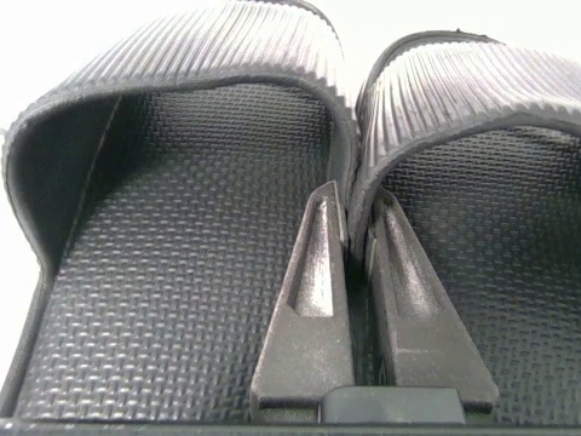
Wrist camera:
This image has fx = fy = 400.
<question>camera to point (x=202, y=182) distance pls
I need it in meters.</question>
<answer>0.155</answer>
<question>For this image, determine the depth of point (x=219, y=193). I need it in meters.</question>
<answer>0.153</answer>
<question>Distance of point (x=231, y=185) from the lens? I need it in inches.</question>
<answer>5.9</answer>
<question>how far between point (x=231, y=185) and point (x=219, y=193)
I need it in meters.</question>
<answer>0.006</answer>
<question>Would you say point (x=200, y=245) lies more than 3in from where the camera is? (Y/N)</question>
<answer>Y.</answer>
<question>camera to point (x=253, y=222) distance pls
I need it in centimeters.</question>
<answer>14.2</answer>
